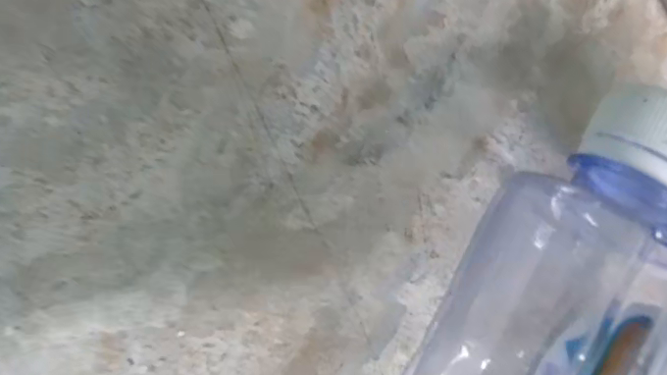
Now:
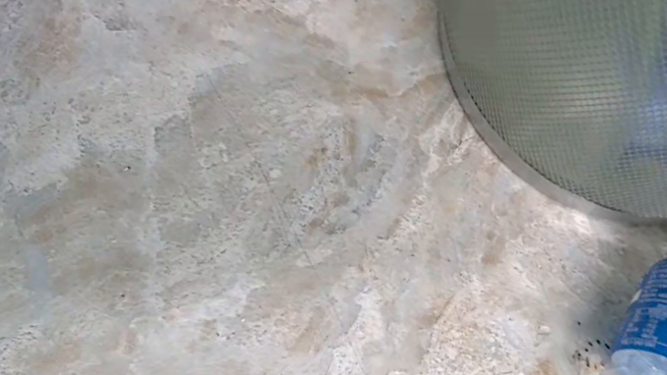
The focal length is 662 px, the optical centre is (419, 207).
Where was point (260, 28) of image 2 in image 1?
out of view
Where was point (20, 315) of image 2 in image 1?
out of view
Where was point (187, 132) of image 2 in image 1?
out of view
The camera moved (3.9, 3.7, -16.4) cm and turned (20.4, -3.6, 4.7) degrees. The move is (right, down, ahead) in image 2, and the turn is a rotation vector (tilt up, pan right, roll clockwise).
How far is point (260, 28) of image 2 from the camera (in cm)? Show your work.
In image 1: out of view, so can't triangulate
Estimated depth: about 35.0 cm
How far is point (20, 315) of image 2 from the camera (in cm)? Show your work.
In image 1: out of view, so can't triangulate
Estimated depth: about 29.0 cm
